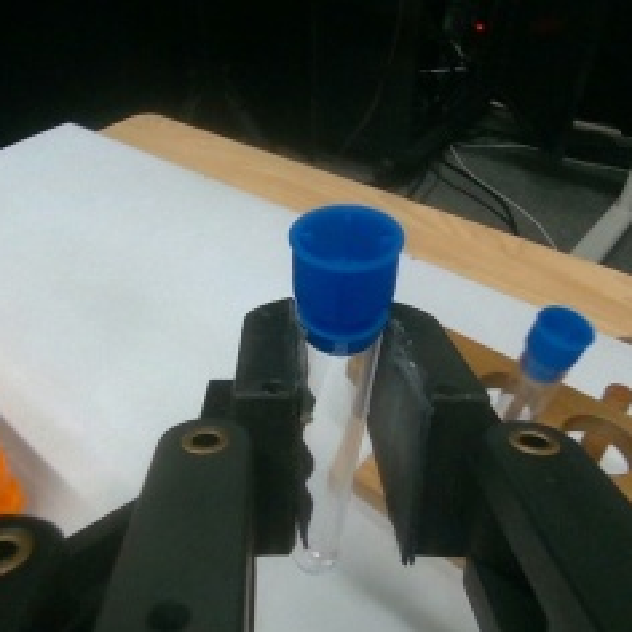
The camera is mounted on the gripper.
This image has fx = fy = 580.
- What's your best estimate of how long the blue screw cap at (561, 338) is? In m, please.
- 0.022 metres or so.
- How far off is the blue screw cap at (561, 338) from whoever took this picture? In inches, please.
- Roughly 6.4 inches from the viewpoint.
